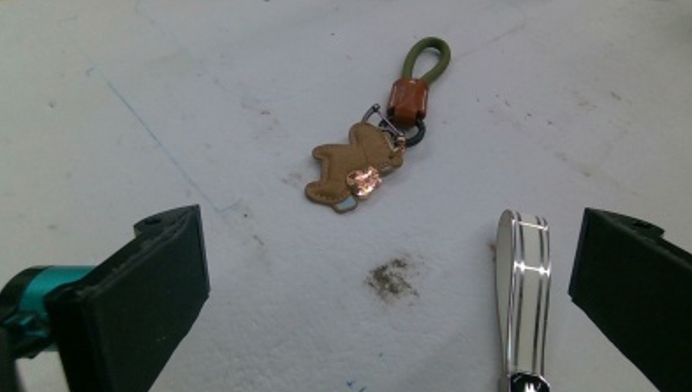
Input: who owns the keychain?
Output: Can't tell who owns it from a photo.
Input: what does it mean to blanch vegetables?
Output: Boil briefly, then chill in ice water
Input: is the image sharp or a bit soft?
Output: A bit soft and grainy
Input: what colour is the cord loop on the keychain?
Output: Olive green
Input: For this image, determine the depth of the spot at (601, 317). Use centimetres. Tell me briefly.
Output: Looks like 8.6cm.
